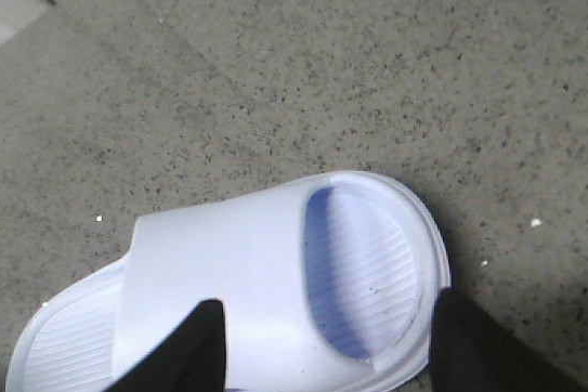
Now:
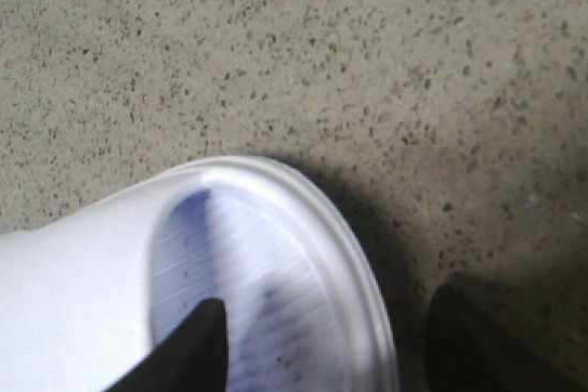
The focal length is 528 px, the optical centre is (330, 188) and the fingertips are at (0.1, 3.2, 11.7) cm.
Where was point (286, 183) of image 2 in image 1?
[387, 183]
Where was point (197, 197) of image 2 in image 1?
[324, 192]
